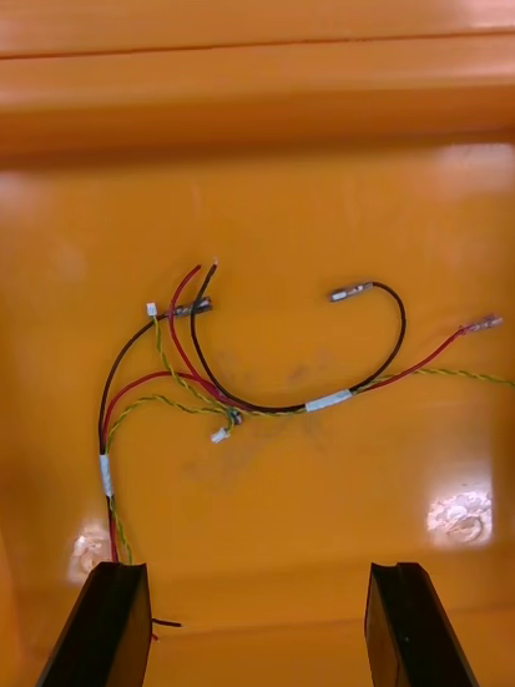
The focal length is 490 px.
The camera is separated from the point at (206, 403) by 0.246 m.
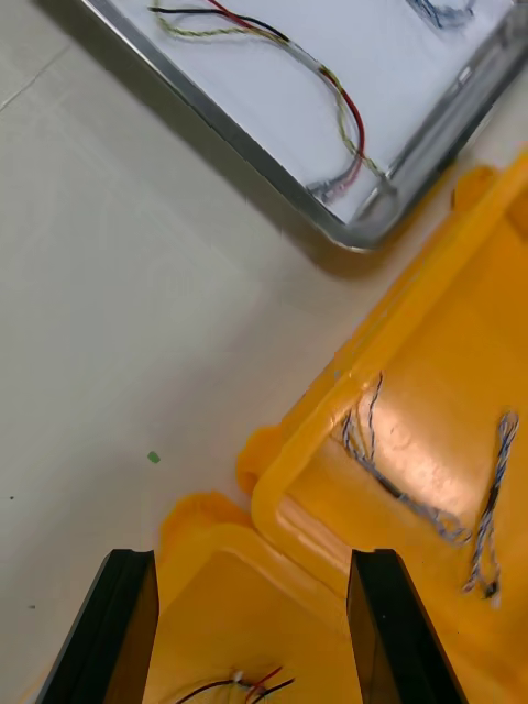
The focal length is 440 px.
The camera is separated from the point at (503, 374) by 0.333 m.
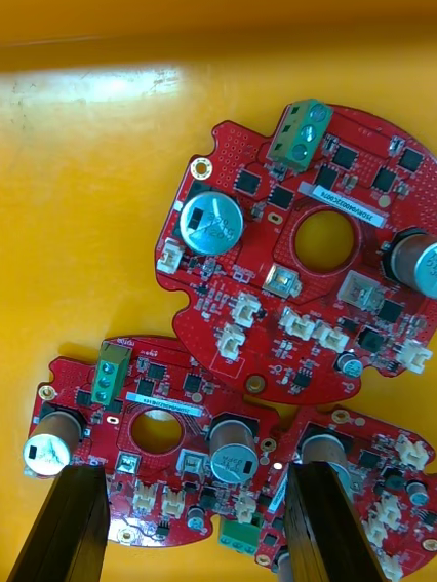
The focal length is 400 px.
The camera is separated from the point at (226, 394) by 0.147 m.
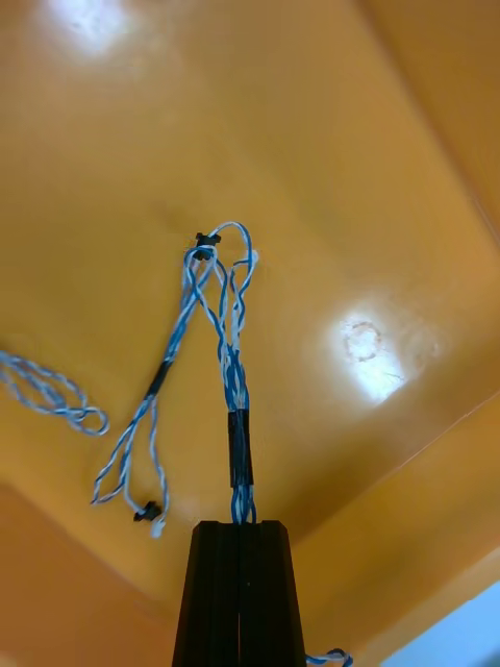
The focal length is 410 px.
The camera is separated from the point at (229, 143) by 0.176 m.
